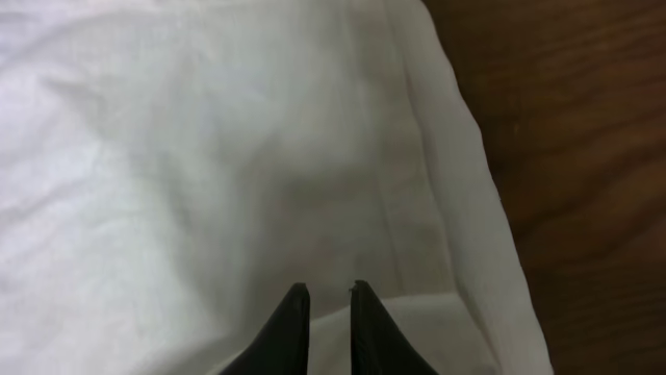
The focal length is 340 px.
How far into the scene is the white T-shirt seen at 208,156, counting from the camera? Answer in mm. Around 135 millimeters.
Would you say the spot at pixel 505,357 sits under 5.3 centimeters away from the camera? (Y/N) N
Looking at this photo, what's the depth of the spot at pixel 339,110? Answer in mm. 142 millimeters from the camera.
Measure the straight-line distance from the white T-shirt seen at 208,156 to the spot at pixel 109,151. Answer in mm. About 39 millimeters.
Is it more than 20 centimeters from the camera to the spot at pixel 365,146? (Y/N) N
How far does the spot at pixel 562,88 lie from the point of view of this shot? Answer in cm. About 15.0 centimeters.
